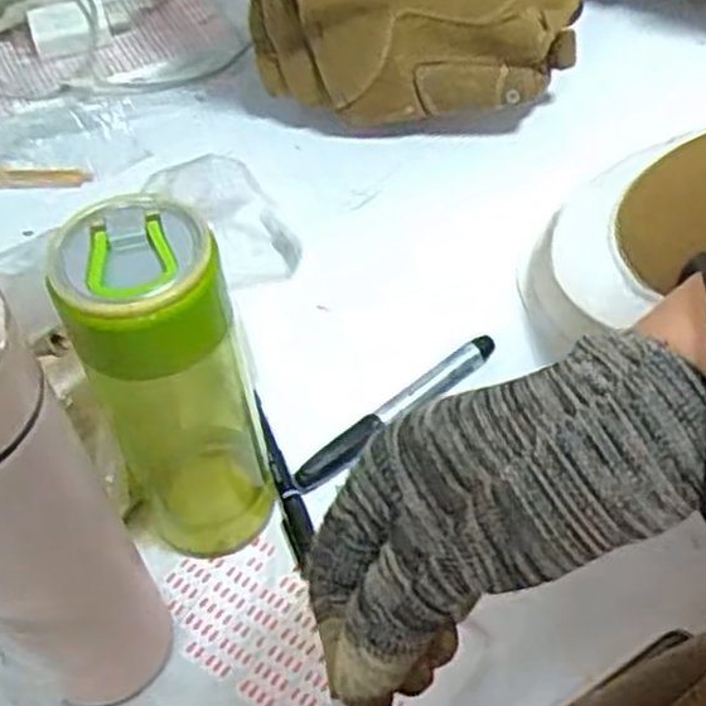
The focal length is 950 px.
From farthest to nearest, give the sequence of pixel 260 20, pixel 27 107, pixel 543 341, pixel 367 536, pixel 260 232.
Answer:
pixel 27 107 > pixel 260 20 > pixel 543 341 > pixel 260 232 > pixel 367 536

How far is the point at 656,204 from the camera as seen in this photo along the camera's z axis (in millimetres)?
498

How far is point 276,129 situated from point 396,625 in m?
0.517

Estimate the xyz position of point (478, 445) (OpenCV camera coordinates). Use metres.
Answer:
(0.034, 0.025, 0.252)

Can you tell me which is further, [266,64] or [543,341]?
[266,64]

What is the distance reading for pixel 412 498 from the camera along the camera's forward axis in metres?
0.257

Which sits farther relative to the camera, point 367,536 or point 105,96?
point 105,96

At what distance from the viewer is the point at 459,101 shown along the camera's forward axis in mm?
650

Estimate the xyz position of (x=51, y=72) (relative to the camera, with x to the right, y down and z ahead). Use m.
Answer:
(-0.232, -0.215, 0.735)

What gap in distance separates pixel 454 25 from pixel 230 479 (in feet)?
1.137

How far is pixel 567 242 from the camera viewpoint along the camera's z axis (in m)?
0.533

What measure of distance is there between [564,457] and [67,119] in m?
0.547

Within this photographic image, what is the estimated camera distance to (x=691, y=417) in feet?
0.791

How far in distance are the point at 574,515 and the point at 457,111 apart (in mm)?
467

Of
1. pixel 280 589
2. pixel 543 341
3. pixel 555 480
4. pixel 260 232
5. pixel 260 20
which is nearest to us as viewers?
pixel 555 480

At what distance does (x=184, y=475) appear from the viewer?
470 mm

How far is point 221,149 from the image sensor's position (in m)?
0.706

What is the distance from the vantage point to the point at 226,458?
48.3 centimetres

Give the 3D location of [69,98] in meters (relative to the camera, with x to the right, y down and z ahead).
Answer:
(-0.206, -0.184, 0.695)

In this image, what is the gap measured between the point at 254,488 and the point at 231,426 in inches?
1.33

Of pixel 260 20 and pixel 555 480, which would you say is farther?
pixel 260 20

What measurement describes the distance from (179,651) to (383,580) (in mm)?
226

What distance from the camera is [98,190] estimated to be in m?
0.668
